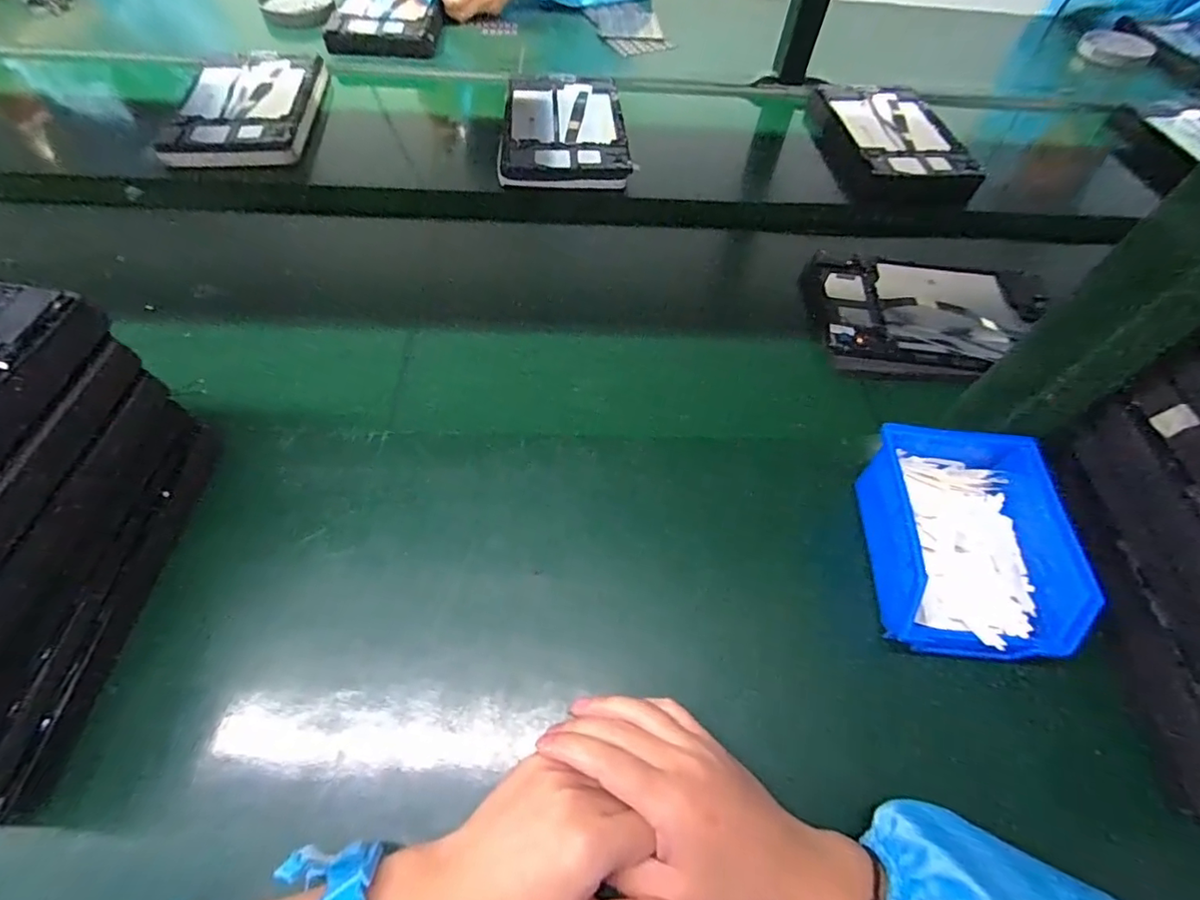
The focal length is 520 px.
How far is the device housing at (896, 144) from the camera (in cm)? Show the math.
Edge pixels: (809, 96), (985, 178)
Actual size ≈ 27.6 cm
Apparent size = √((985 − 809)² + (178 − 96)²) = 194 px
Depth = focal length × actual size ÷ apparent size = 520 × 27.6 ÷ 194 = 74.0 cm
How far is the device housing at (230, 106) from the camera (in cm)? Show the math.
Edge pixels: (160, 131), (314, 126)
Actual size ≈ 20.2 cm
Apparent size = √((314 − 160)² + (131 − 126)²) = 154 px
Depth = focal length × actual size ÷ apparent size = 520 × 20.2 ÷ 154 = 68.2 cm
